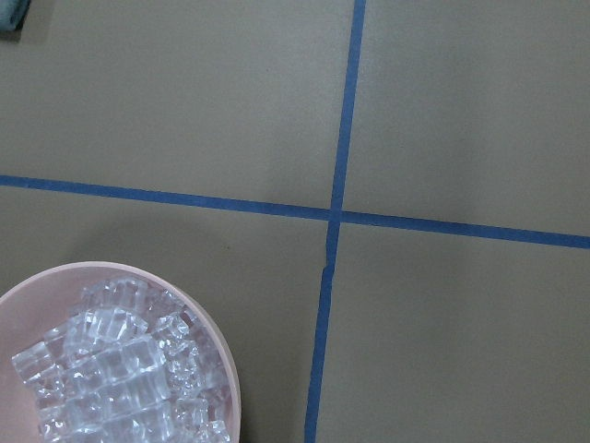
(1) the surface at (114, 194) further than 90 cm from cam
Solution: no
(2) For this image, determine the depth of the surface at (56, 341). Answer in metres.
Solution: around 0.335 m
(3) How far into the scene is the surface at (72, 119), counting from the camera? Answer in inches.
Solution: around 16.0 in
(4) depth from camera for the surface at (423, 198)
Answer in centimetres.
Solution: around 36.5 cm
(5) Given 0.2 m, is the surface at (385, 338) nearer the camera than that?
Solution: no
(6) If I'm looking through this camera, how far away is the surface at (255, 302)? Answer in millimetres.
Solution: around 369 mm
